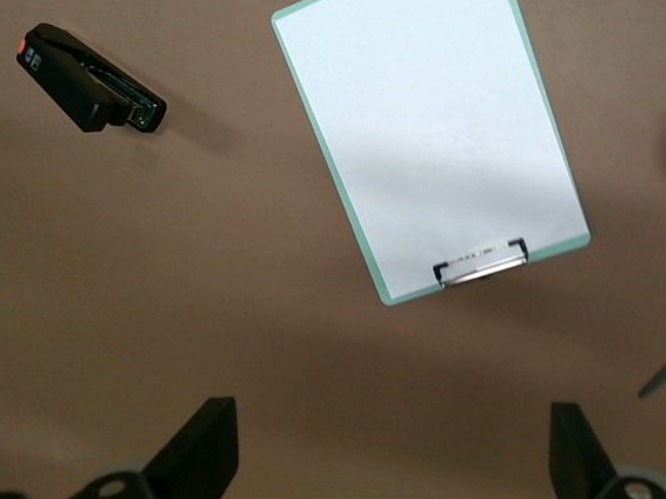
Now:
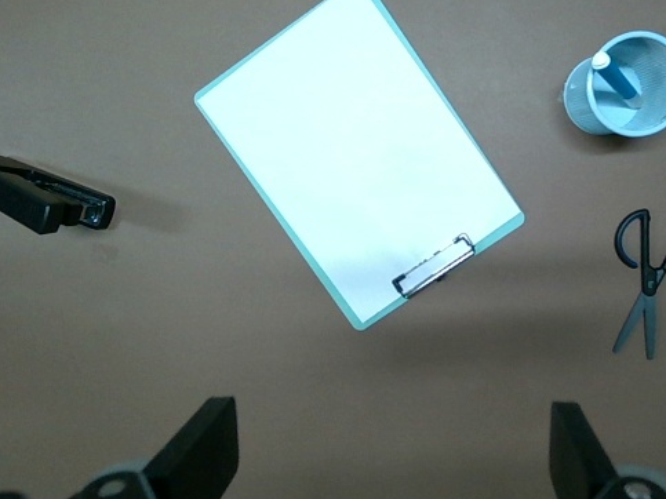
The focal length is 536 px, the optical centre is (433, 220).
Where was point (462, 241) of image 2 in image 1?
[517, 246]
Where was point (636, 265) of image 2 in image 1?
out of view
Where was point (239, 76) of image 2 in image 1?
[325, 5]
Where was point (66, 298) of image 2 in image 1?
[99, 192]
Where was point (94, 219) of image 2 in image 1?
[141, 121]
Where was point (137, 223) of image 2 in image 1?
[184, 135]
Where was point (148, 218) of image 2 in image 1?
[196, 133]
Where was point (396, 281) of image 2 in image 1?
[437, 267]
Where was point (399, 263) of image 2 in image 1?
[445, 250]
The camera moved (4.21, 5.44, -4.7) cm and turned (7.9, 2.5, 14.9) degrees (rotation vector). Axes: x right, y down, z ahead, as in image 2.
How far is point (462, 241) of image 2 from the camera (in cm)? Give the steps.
In image 1: (517, 246)
Lens distortion: small
Corrected for the turn = (517, 246) rotated by (-7.9, -2.5, -14.9) degrees = (508, 300)
Disparity in y = 300 - 241 = 59 px
Pixels from centre = 300 - 220 = 80 px
Depth = (focal length * move down - pixels from centre * move ahead) / disparity = (536 * 5.44 - 80 * (-4.7)) / 59 = (2915.84 - (-376)) / 59 = 3291.84 / 59 = 55.8 cm
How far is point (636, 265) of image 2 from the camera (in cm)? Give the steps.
In image 1: out of view, so can't triangulate
Depth by eye ~ 56.9 cm
